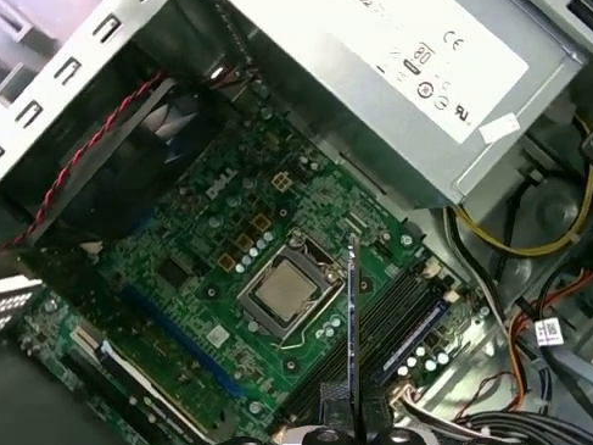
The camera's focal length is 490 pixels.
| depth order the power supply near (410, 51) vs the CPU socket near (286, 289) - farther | The CPU socket. |
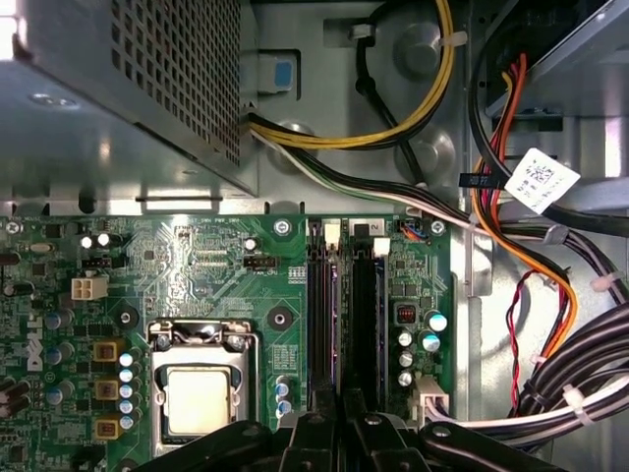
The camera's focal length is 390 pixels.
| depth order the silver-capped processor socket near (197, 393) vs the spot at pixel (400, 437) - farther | The silver-capped processor socket near (197, 393). |
